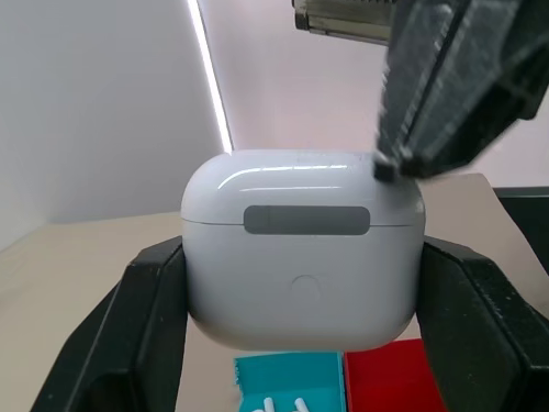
Seen from the camera, the shallow teal plastic tray at x=291, y=397 lies at a depth of 275 millimetres.
In this image, the depth of the small glossy white rounded case at x=302, y=247 is roughly 86 millimetres.
Along the camera's viewing axis, the surface at x=407, y=255 is 87 millimetres out.
From where the picture was taken, the surface at x=377, y=190 is about 83 millimetres away.
Looking through the camera, the surface at x=254, y=299 is about 87 millimetres away.
distance from the small glossy white rounded case at x=302, y=247 to the surface at x=303, y=297 is roughly 10 millimetres
